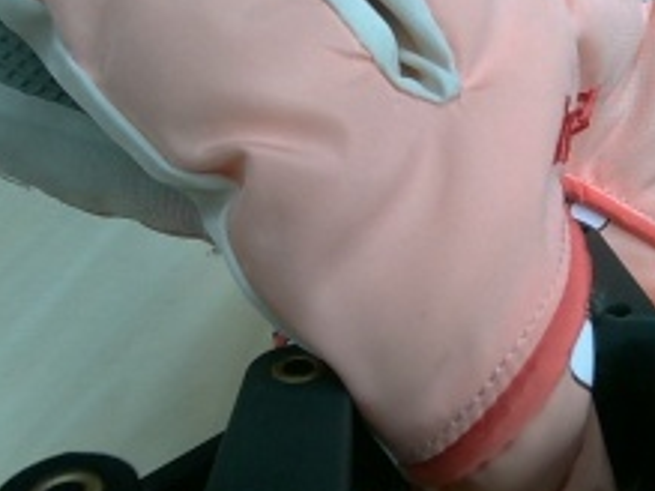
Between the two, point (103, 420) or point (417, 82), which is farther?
point (103, 420)

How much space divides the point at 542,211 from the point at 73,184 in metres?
0.06

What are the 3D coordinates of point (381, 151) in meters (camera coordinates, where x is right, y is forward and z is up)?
(0.006, 0.069, 0.010)

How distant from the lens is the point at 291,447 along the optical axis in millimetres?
63

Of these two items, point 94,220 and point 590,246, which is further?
point 94,220

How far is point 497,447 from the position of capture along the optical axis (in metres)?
0.07

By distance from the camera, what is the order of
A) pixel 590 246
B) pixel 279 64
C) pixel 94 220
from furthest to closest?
pixel 94 220 > pixel 590 246 > pixel 279 64

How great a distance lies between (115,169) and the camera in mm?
81

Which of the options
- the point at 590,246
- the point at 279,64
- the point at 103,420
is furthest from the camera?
the point at 103,420

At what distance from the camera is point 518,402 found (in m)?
0.07

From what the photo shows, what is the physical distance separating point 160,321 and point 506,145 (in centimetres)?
17.3

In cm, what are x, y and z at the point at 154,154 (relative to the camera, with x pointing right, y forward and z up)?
(-1.8, 7.1, 1.0)

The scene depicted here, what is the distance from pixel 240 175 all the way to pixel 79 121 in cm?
2.3

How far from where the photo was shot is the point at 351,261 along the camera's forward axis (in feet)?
0.23

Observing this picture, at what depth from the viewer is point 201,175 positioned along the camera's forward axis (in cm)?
7.1

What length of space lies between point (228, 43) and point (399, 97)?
1.9 centimetres

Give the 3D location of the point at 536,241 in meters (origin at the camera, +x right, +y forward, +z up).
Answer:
(0.025, 0.074, 0.001)

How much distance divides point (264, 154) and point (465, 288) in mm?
26

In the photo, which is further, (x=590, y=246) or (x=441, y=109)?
(x=590, y=246)

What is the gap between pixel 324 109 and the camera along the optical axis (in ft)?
0.22

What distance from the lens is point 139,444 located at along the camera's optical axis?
21.0 centimetres

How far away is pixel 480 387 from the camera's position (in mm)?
72
